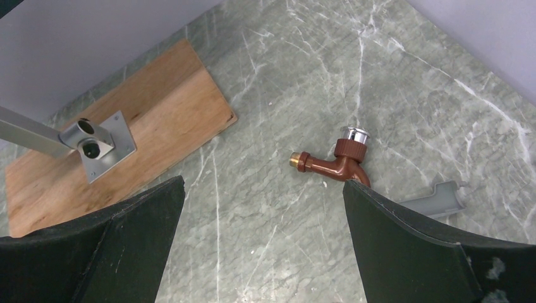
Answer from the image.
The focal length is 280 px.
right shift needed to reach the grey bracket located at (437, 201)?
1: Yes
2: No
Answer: 1
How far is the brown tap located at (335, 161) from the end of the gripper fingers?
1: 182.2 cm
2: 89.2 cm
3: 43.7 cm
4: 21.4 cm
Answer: 4
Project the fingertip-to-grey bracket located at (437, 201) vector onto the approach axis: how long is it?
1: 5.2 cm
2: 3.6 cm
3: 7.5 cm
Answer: 3
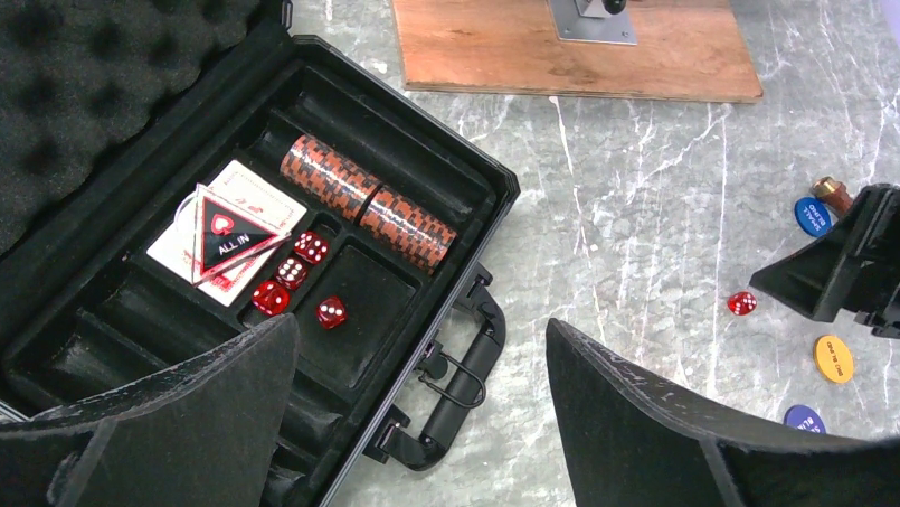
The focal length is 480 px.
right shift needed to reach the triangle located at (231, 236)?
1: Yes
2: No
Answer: 2
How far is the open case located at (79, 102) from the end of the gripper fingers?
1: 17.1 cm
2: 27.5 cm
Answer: 2
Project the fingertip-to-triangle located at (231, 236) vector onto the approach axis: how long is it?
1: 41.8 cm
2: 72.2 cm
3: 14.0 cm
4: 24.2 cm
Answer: 3
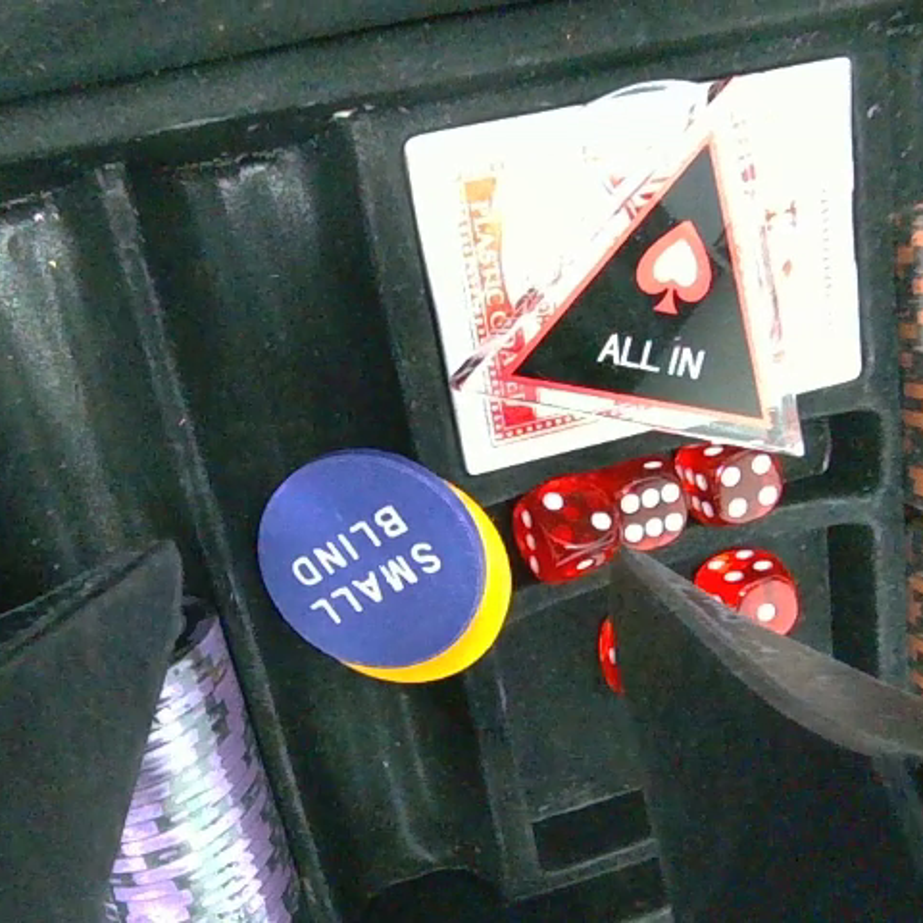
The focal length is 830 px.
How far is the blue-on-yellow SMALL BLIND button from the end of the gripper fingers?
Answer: 1.8 cm
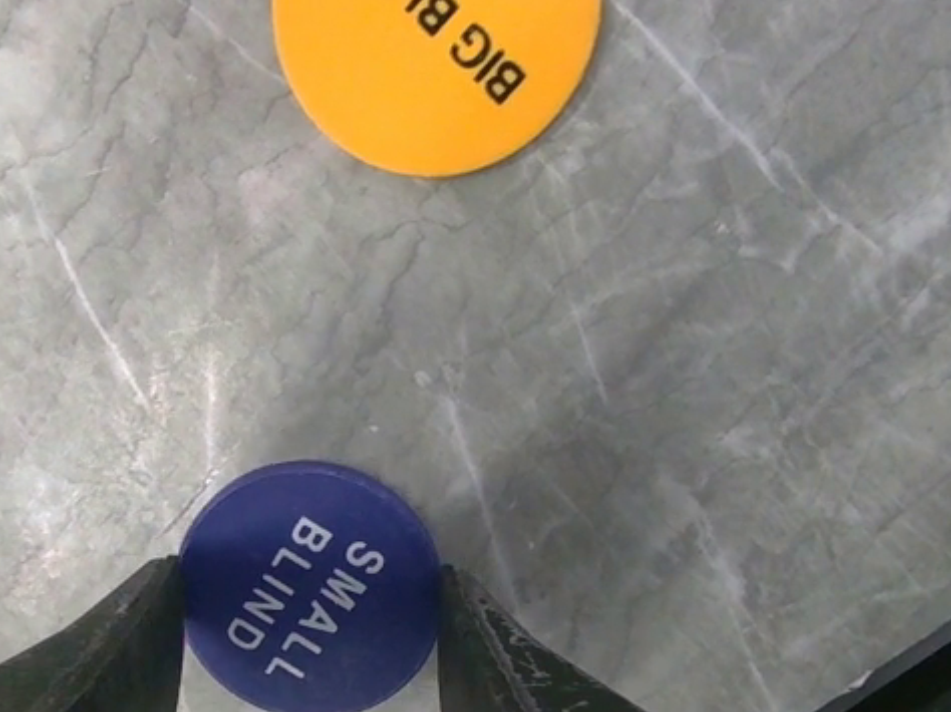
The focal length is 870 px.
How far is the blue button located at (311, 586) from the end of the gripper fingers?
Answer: 0.6 cm
